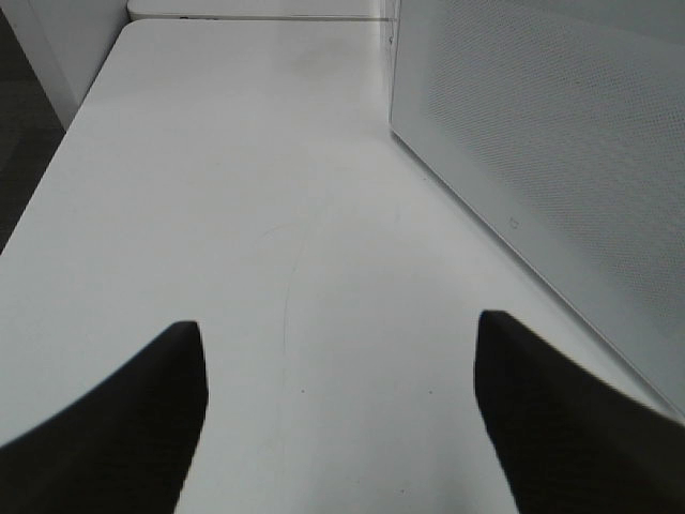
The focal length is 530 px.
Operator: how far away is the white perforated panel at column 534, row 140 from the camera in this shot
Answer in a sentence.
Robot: The white perforated panel at column 534, row 140 sits about 0.366 meters away.
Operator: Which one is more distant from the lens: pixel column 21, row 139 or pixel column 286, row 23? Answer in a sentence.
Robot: The farther one is pixel column 21, row 139.
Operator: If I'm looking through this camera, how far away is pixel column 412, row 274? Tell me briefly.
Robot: 0.438 meters or so.
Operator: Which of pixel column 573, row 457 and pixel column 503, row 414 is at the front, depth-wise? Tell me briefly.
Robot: Pixel column 573, row 457, I think.
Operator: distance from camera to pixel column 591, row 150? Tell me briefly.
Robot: Somewhere near 0.327 meters.
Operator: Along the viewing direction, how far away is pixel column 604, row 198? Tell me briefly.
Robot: Around 0.333 meters.
